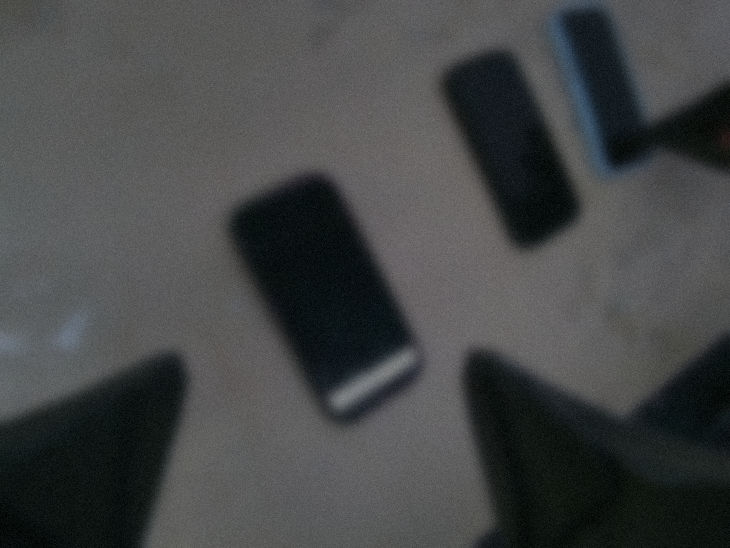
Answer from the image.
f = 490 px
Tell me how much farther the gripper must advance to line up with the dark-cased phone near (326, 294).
12.0 centimetres

